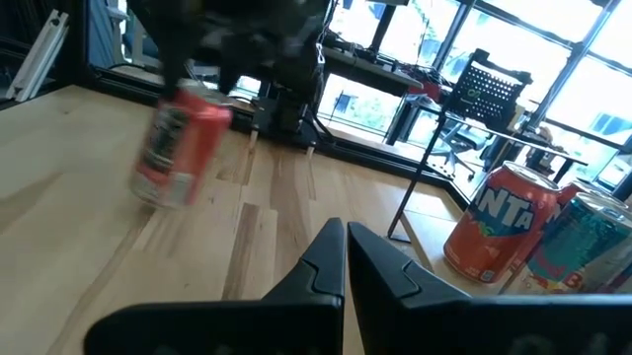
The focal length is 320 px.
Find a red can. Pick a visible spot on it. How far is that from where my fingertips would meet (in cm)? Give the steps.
Where the fingertips would meet: pixel (354, 235), depth ≈ 10.9 cm
Red can: pixel (508, 212), depth ≈ 30.0 cm
Forward = object depth − fingertip depth = 30.0 − 10.9 = 19.1 cm
Right of the fingertips ≈ 16.3 cm
Down from the fingertips ≈ 1.2 cm
Distance = √(forward² + right² + down²) = √(19.1² + 16.3² + 1.2²) = 25.1 cm
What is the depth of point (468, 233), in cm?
33.1
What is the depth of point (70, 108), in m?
0.46
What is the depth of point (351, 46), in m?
1.06
